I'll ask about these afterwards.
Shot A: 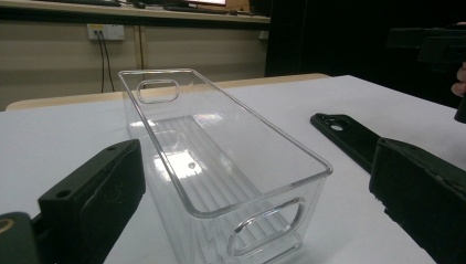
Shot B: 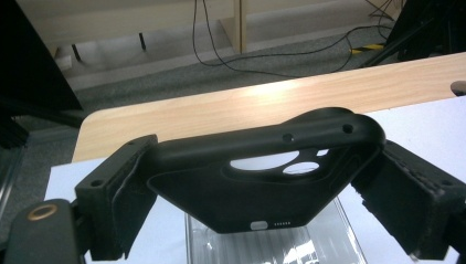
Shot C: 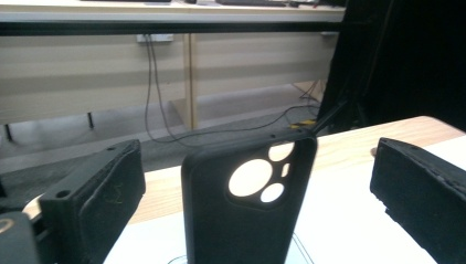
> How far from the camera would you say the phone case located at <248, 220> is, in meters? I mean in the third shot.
Somewhere near 0.15 metres.
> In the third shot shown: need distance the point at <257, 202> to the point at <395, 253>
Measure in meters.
It's about 0.21 metres.
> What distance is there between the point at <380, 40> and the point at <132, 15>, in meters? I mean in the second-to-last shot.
Just about 1.56 metres.
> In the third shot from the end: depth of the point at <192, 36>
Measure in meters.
It's 1.58 metres away.
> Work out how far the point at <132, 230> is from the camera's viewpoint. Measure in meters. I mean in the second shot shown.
Somewhere near 0.08 metres.
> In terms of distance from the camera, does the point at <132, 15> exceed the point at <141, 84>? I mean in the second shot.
Nope
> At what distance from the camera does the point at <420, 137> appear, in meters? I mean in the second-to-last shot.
0.27 metres, roughly.
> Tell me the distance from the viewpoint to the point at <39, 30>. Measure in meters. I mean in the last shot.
Roughly 0.71 metres.
